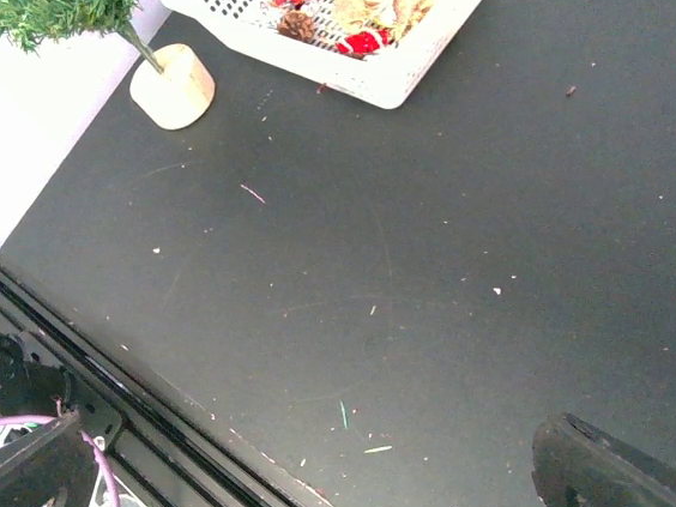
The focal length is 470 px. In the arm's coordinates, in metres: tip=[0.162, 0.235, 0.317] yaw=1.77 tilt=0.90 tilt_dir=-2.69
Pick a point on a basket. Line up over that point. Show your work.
Basket: at (402, 80)
Going straight down, the gripper lands at: (436, 467)
Offset right in the picture: about 0.010 m (measured parallel to the ground, though from here the point appears left of the landing spot)
Offset up in the picture: about 0.342 m
Picture right, in the arm's axes = (cos(yaw), sin(yaw)) = (cos(1.77), sin(1.77)) = (-0.198, 0.980)
Picture up, in the arm's axes = (-sin(yaw), cos(yaw)) = (-0.980, -0.198)
Move = offset right * picture right + offset up * picture up = 0.010 * (-0.198, 0.980) + 0.342 * (-0.980, -0.198) = (-0.337, -0.058) m
Goal = tip + move = (0.162, 0.235) + (-0.337, -0.058) = (-0.175, 0.177) m
Length of the move = sqrt((-0.337)^2 + (-0.058)^2) = 0.342 m
Lined up before the move (within 0.02 m)? 0.342 >= 0.02, so no
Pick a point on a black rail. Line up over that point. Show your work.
Black rail: at (163, 448)
Going straight down, the gripper lands at: (436, 467)
Offset right in the picture: about -0.253 m
Offset up in the picture: about 0.019 m
Picture right, in the arm's axes = (cos(yaw), sin(yaw)) = (cos(1.77), sin(1.77)) = (-0.198, 0.980)
Picture up, in the arm's axes = (-sin(yaw), cos(yaw)) = (-0.980, -0.198)
Move = offset right * picture right + offset up * picture up = -0.253 * (-0.198, 0.980) + 0.019 * (-0.980, -0.198) = (0.031, -0.252) m
Goal = tip + move = (0.162, 0.235) + (0.031, -0.252) = (0.193, -0.017) m
Length of the move = sqrt(0.031^2 + (-0.252)^2) = 0.254 m
Lined up before the move (within 0.02 m)? 0.254 >= 0.02, so no
